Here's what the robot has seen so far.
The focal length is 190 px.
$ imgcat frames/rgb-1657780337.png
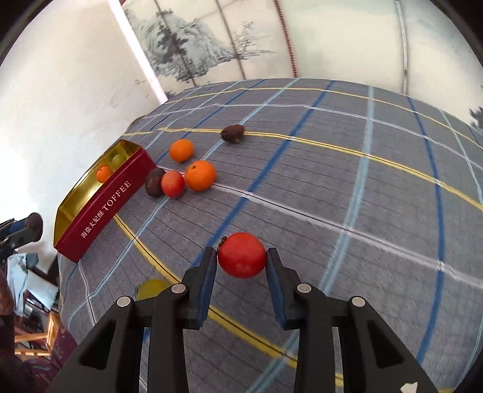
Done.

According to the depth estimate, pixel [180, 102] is 55.4 cm from the camera.
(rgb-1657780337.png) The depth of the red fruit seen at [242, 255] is 10.9 cm.
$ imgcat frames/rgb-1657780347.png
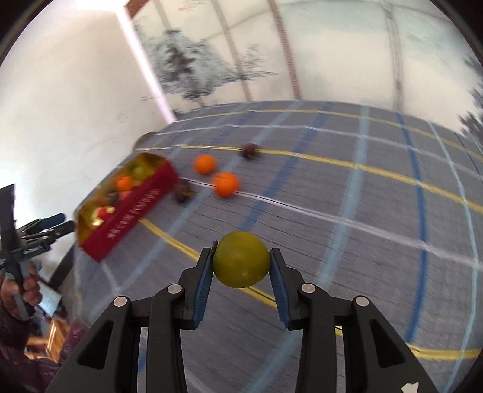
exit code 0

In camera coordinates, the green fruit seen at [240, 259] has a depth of 9.6 cm.
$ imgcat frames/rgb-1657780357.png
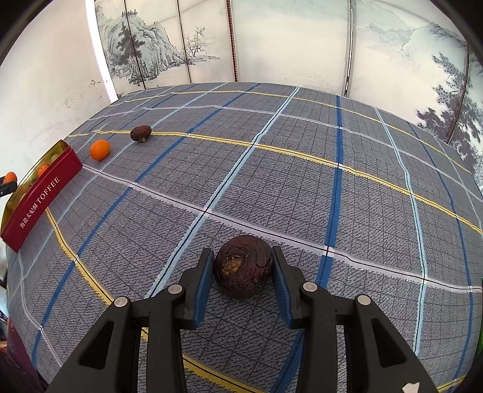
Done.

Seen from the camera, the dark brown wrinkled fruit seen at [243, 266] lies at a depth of 9.8 cm.
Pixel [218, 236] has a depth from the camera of 14.1 cm.
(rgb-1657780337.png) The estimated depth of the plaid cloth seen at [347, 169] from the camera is 17.6 cm.
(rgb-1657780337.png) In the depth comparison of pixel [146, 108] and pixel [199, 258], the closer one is pixel [199, 258].
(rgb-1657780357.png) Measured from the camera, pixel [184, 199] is 16.9 cm away.
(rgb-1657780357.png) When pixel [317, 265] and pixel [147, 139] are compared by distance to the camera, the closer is pixel [317, 265].
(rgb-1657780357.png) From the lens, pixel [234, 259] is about 10.1 cm away.
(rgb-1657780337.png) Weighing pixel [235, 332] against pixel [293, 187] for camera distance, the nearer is pixel [235, 332].
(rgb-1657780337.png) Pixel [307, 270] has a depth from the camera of 12.8 cm.
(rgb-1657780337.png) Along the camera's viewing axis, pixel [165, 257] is 17.2 cm out.
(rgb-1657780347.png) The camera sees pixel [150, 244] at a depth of 24.7 cm.
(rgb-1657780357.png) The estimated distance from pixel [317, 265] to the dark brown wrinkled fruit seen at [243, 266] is 5.8 cm.
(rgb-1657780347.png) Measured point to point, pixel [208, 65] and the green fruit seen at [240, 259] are 147.2 cm apart.
